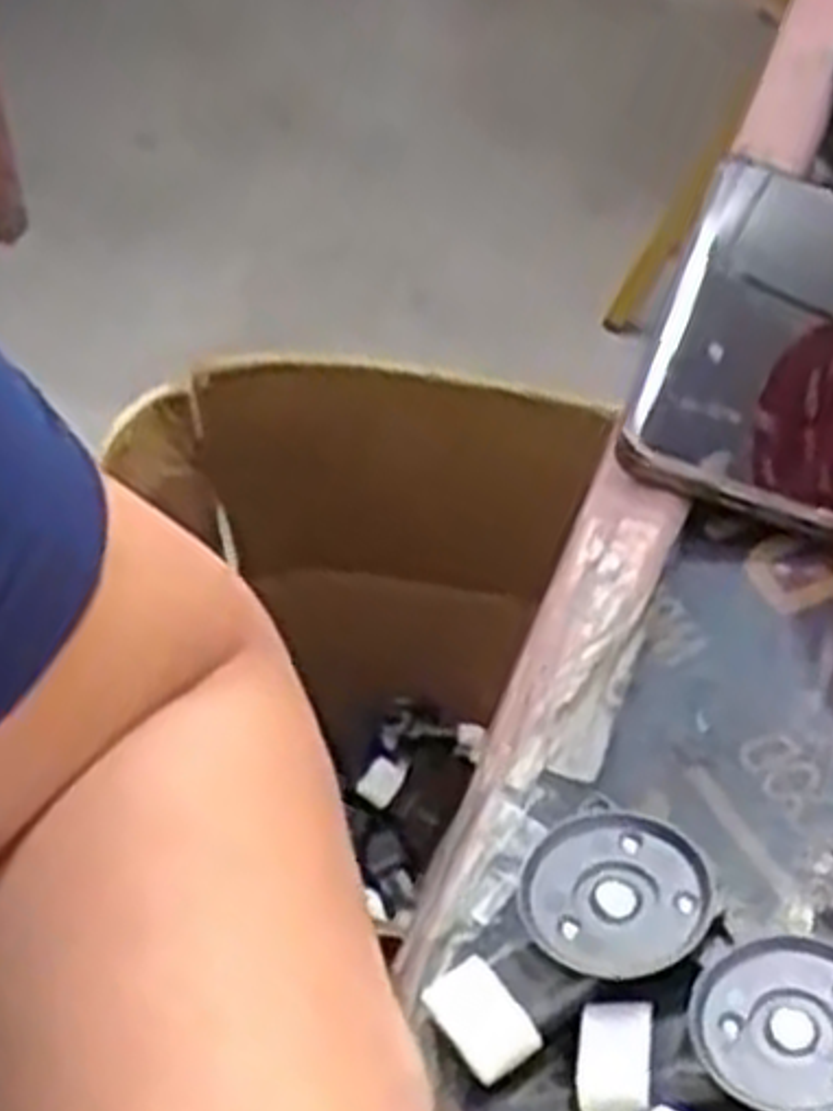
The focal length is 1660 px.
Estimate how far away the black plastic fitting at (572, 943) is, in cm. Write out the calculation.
Opposite edges: (429, 1018), (695, 845)
True span ~ 7.2 cm
Span in the image = sqrt((695 - 429)**2 + (1018 - 845)**2) = 317 px
Distance = focal length * true span / span in the image = 1660 * 7.2 / 317 = 37.7 cm
